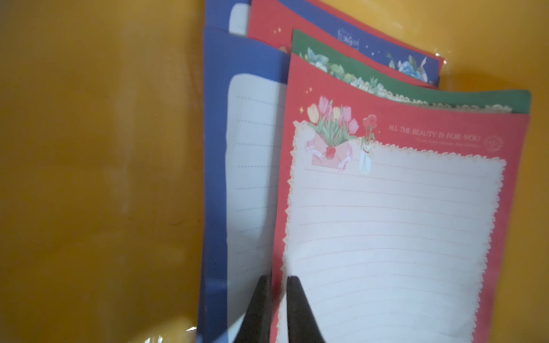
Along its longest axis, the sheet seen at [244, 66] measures 4.6 inches.
